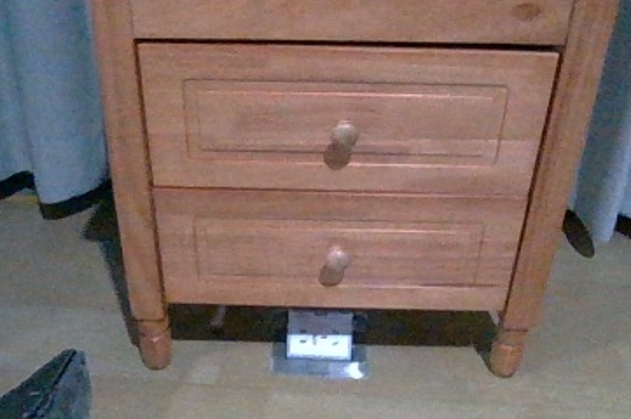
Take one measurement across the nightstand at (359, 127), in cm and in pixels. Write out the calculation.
Real size: about 41.7 cm
Endpoints: (107, 123), (584, 132)
Size in the image = sqrt((584 - 107)^2 + (132 - 123)^2) = 477 px
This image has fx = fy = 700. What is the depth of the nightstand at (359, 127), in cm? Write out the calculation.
Depth = focal length * real size / size in the image = 700 * 41.7 / 477 = 61.2 cm
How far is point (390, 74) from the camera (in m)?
0.58
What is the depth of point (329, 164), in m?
0.63
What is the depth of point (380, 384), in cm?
81.5
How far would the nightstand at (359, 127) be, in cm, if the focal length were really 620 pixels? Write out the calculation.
Depth = focal length * real size / size in the image = 620 * 41.7 / 477 = 54.2 cm
